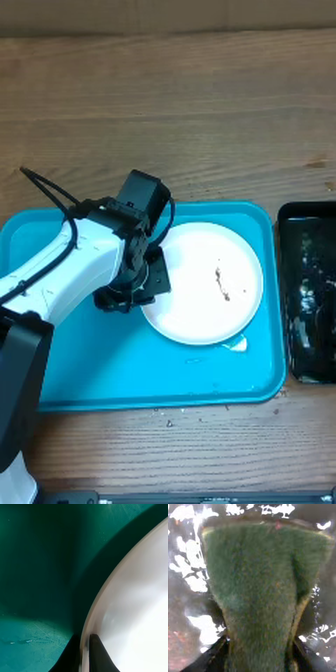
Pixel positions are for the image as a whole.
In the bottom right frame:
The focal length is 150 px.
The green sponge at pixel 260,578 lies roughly 4.3 cm from the fingertips.
